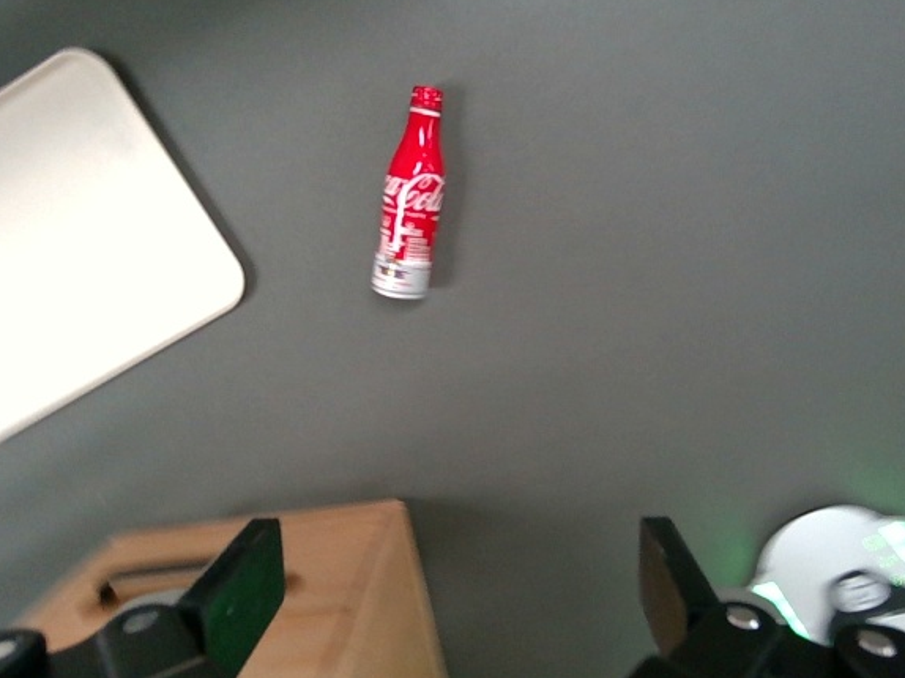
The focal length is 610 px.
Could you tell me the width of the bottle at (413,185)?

I'd estimate 5.0 centimetres.

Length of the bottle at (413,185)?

About 18.4 centimetres, I think.

